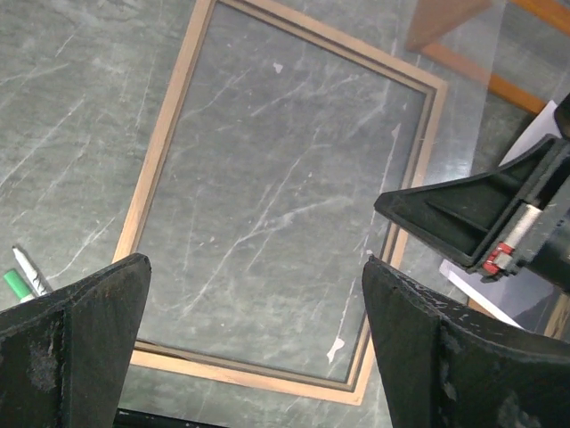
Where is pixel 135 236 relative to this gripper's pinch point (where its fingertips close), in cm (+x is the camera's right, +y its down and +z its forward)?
(-14.9, 0.6, 25.9)

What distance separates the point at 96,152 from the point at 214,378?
28.2 centimetres

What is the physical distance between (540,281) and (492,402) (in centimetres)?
63.9

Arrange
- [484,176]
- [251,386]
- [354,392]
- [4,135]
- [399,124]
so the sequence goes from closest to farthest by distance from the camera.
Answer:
1. [484,176]
2. [4,135]
3. [251,386]
4. [354,392]
5. [399,124]

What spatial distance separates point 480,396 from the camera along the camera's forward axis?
0.067 metres

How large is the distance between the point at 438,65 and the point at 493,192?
33.3 centimetres

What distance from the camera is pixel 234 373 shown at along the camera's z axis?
1.437 feet

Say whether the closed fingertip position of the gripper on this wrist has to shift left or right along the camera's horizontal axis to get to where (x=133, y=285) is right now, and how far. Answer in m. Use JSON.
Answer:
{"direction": "left", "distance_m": 0.039}

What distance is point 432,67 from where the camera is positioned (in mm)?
531

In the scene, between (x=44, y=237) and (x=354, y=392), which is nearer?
(x=44, y=237)

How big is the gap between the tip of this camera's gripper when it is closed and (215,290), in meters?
0.317

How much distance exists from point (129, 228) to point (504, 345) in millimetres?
390

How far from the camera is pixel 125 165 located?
0.417 m

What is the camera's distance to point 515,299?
1.896 feet

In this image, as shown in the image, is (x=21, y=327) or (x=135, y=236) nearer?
(x=21, y=327)

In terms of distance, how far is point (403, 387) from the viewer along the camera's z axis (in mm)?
104

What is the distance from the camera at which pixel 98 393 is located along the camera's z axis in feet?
0.336

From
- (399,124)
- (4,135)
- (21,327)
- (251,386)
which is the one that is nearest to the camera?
(21,327)

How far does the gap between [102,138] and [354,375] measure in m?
0.421

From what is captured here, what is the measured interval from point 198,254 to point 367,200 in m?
0.227

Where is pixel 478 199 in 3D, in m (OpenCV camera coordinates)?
(0.133, -0.010, 0.270)

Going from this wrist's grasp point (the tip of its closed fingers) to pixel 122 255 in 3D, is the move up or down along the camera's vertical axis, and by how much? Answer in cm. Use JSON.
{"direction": "down", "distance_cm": 2.5}

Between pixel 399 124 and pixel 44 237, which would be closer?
pixel 44 237

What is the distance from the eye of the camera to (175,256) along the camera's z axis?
0.435 m

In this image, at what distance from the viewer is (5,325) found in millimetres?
76

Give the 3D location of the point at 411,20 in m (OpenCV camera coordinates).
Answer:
(0.169, -0.259, 0.522)

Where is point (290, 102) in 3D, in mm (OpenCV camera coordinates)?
(7, -137, 474)
